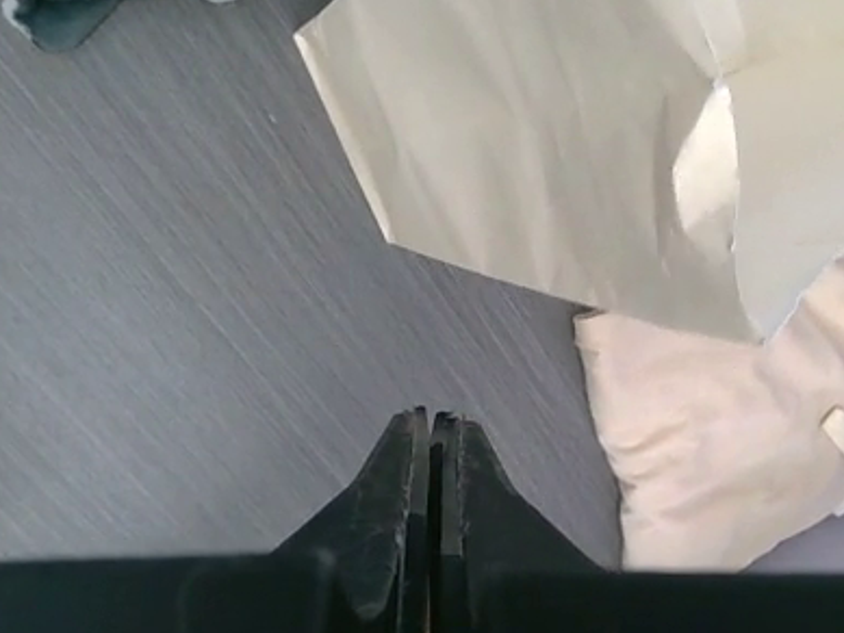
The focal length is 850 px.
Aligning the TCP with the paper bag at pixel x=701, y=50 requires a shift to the right.
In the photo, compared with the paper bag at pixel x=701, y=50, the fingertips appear lower.
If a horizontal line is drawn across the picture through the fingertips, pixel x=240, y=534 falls below it.
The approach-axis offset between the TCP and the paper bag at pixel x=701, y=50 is 2.7 in.
